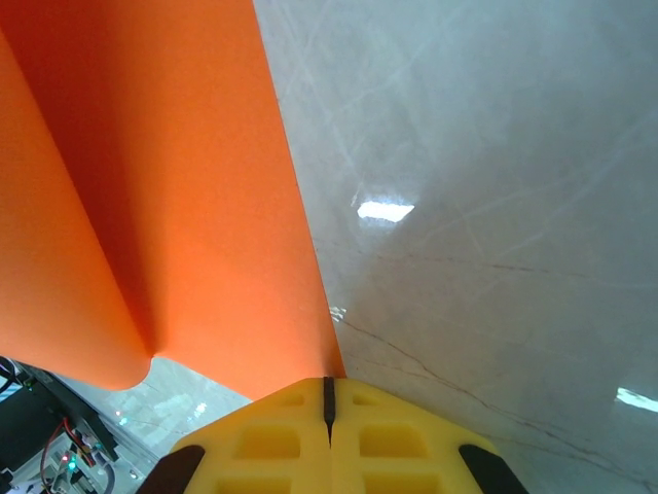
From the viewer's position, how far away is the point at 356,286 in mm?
72

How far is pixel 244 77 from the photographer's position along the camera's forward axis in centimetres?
6.2

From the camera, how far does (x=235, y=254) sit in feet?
0.291

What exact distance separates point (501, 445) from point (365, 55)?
6.8 cm

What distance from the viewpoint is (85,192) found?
0.386ft

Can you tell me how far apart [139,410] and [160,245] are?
0.569 ft

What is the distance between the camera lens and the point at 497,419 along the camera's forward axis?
0.224 feet

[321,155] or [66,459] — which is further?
[66,459]

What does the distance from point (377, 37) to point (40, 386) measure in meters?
0.487

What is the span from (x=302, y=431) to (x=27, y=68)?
0.359ft

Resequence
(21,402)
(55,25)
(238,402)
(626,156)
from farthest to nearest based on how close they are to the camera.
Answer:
(21,402) → (238,402) → (55,25) → (626,156)

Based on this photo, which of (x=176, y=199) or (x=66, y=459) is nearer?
(x=176, y=199)

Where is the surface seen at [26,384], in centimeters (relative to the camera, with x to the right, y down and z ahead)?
(-30.1, 13.7, 40.4)

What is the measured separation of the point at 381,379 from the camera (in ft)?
0.267

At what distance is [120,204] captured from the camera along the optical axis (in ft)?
0.359

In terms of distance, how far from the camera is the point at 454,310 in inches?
2.42

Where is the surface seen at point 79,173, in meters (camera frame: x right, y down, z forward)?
(-0.069, -0.021, 0.114)

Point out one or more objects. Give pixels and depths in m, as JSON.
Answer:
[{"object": "paper", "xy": [154, 206], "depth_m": 0.099}]
